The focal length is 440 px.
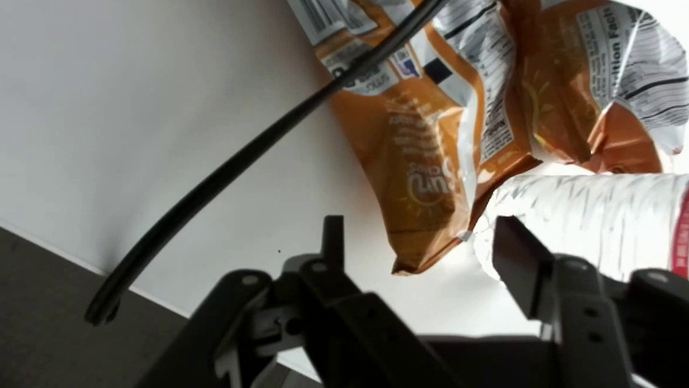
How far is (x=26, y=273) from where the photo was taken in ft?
2.537

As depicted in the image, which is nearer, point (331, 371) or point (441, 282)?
point (331, 371)

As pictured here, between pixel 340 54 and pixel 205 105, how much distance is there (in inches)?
2.26

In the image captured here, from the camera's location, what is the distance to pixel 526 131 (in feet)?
0.737

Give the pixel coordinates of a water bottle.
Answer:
(589,223)

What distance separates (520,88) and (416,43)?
7.9 centimetres

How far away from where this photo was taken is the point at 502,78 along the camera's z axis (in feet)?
0.660

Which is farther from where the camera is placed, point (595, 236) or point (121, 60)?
point (595, 236)

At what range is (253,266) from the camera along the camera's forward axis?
18.3cm

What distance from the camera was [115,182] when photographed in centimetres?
15.6

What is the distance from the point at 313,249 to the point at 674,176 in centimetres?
15.3

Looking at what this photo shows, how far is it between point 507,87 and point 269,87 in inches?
4.65

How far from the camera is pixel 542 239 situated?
0.207m

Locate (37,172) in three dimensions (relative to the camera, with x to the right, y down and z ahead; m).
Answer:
(-0.102, -0.007, 0.145)

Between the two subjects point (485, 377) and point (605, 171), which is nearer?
point (485, 377)

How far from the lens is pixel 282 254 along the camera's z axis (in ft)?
0.620

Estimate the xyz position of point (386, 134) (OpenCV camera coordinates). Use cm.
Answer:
(1.6, -2.3, 17.0)

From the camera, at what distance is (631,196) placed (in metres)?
0.180
